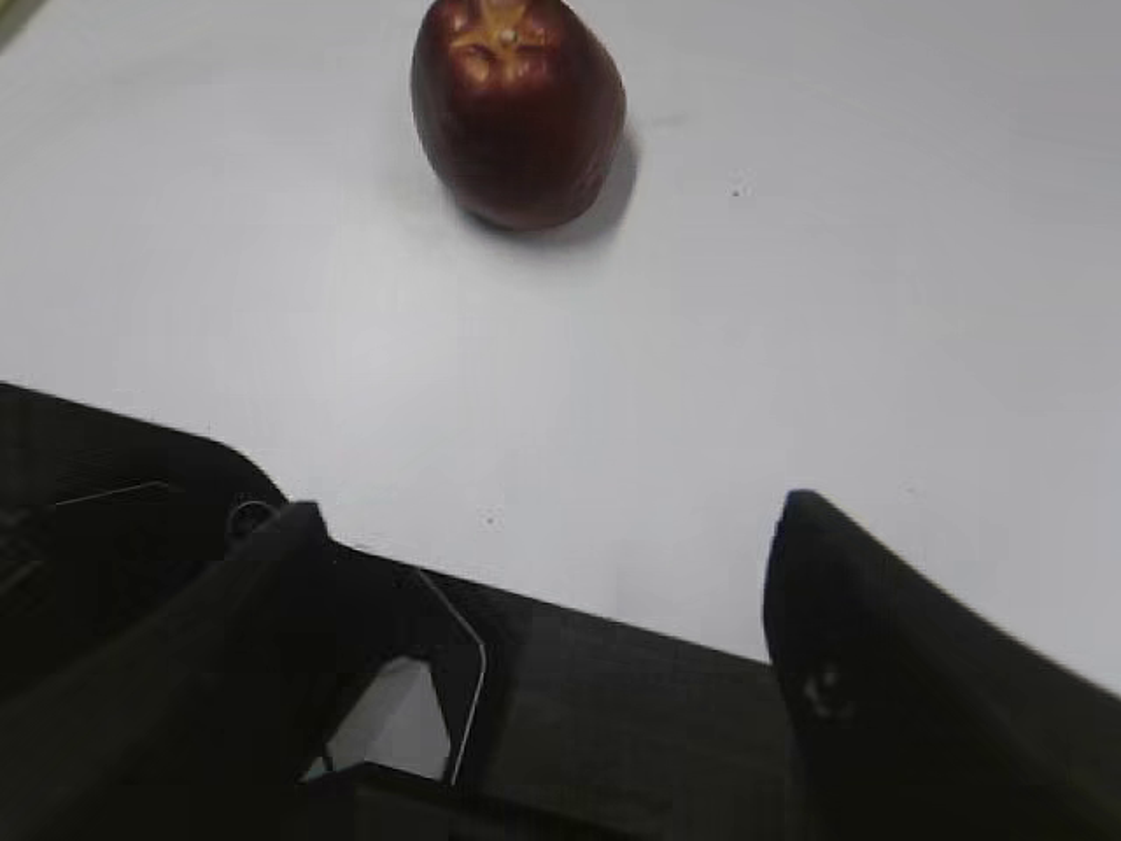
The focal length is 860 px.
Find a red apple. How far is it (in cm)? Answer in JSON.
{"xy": [519, 100], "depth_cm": 25.7}
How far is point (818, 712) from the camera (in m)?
0.104
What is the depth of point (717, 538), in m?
0.308
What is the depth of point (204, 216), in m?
0.335
